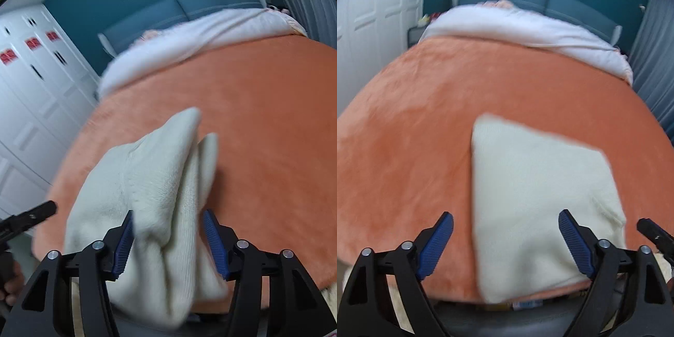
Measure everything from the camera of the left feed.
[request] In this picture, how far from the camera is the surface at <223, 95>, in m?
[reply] 0.394 m, roughly.
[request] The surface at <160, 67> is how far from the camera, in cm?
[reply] It's 87.7 cm away.
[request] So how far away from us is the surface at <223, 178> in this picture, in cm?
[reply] It's about 24.4 cm away.
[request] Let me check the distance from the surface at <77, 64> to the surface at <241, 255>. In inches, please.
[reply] Approximately 91.3 in.
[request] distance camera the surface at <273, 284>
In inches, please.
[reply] Around 2.1 in.
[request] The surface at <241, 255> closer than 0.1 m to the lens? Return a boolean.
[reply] true
